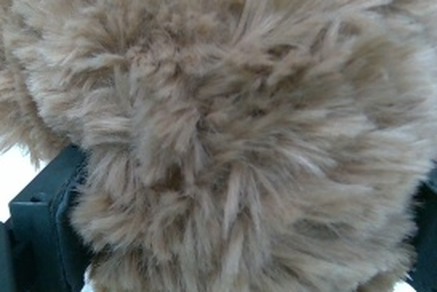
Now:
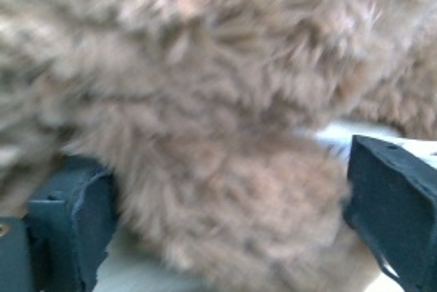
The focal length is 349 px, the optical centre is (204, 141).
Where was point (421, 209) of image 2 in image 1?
on the gripper
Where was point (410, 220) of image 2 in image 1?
on the gripper
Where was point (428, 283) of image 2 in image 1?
on the gripper
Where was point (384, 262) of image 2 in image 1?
on the gripper
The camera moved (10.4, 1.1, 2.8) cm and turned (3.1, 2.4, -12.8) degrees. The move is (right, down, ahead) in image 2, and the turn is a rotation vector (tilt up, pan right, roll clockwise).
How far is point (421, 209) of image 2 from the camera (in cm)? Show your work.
Match in image 1: it moves with the camera, so can't triangulate
Depth ≈ 7.0 cm
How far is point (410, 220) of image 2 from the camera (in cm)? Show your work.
Match in image 1: it moves with the camera, so can't triangulate
Depth ≈ 7.3 cm
